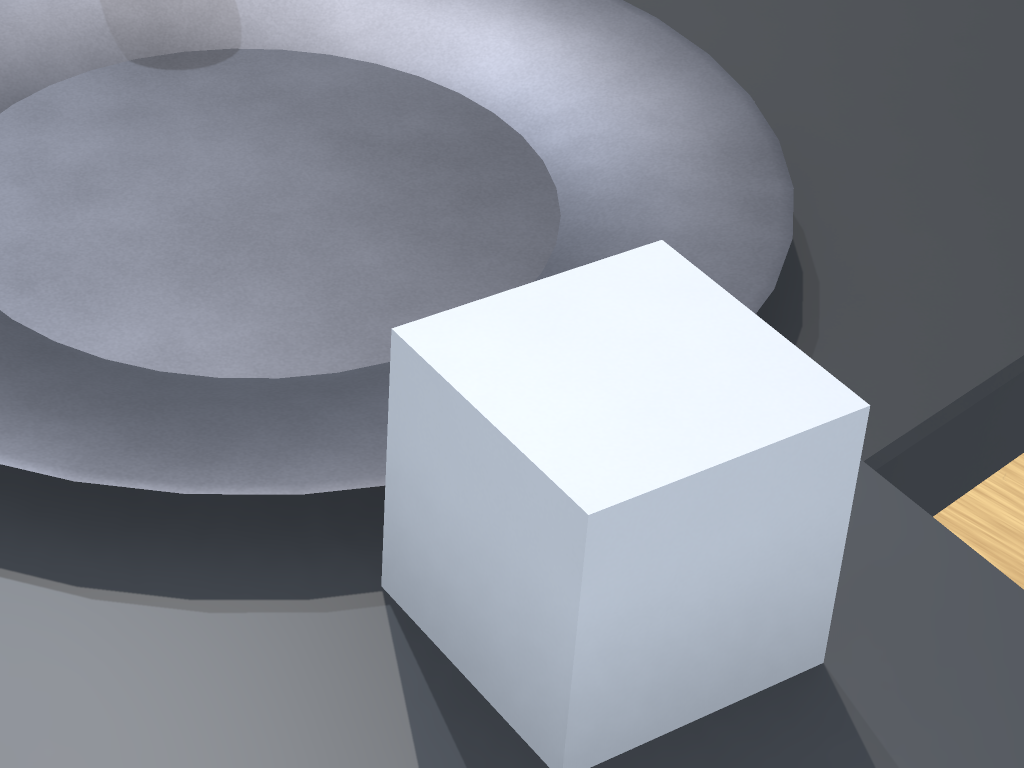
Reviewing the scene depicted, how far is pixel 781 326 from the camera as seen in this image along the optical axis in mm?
522

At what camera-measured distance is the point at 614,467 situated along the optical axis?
38.6 cm

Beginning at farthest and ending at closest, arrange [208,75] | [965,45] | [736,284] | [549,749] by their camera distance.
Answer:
1. [965,45]
2. [208,75]
3. [736,284]
4. [549,749]

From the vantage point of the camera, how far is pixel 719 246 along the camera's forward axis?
521mm

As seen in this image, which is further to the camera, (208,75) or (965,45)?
(965,45)

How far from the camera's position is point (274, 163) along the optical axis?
55.4 cm

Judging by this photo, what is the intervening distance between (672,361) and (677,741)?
0.065 meters

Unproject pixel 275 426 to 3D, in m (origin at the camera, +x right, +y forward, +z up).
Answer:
(-0.044, 0.464, -0.008)

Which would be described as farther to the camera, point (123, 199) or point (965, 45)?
point (965, 45)

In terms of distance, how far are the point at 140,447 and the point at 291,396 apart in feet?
0.118

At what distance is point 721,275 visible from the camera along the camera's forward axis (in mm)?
512

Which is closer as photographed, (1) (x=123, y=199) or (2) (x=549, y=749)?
(2) (x=549, y=749)

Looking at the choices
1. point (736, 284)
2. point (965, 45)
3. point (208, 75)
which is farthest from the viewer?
point (965, 45)

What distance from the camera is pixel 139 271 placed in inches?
20.33

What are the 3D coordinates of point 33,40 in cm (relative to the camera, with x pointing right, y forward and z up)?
(-11.3, 58.4, 8.1)

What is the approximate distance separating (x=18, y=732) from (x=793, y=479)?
135 mm

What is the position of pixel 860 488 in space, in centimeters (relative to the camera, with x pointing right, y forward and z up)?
(6.7, 47.8, -2.0)

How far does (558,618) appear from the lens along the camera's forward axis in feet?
1.293

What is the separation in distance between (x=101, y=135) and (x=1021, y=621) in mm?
237

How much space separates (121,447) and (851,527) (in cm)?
13.7

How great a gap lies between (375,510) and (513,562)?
0.068 m

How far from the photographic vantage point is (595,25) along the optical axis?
597 mm

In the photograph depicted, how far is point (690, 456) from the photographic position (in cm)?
39.0
